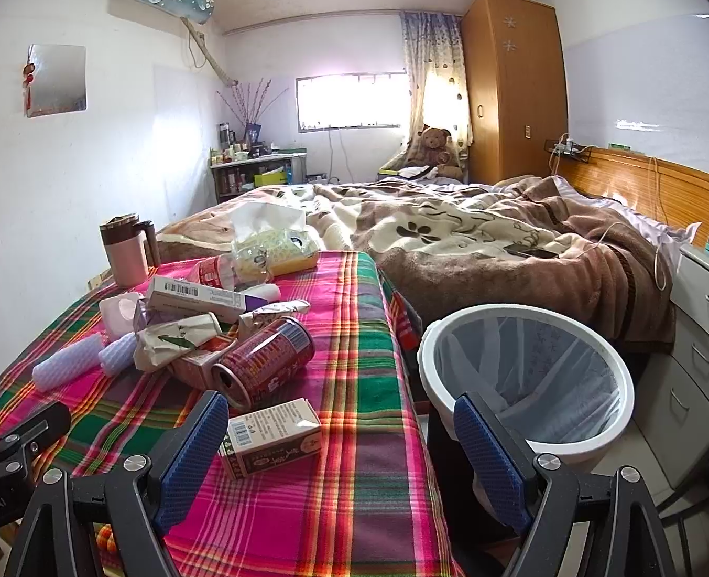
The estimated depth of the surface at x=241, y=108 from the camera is 252.4 cm.
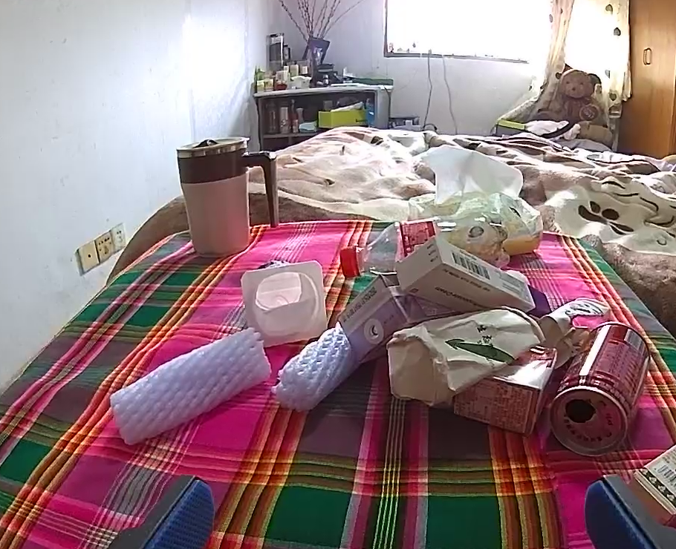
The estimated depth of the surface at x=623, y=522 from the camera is 7.1 cm.
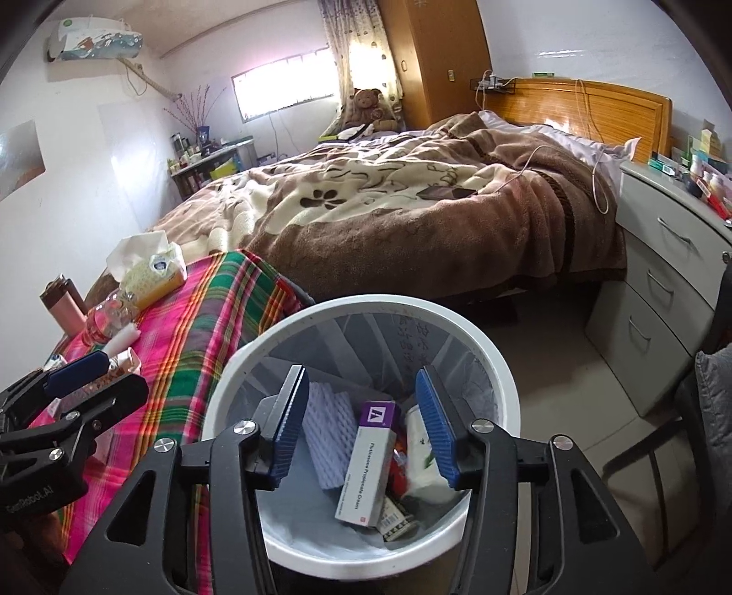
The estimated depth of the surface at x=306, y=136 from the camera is 230.3 cm.
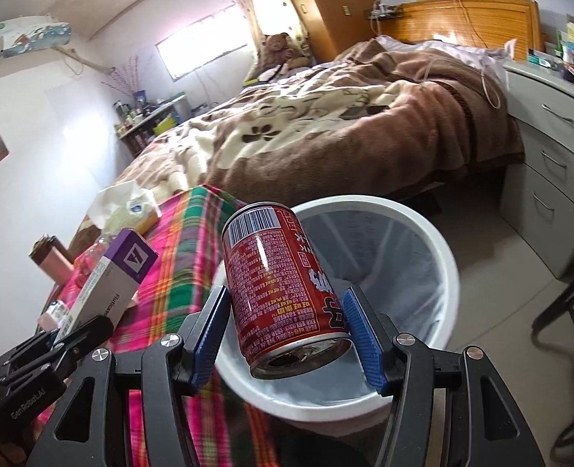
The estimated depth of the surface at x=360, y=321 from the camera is 9.1 cm.
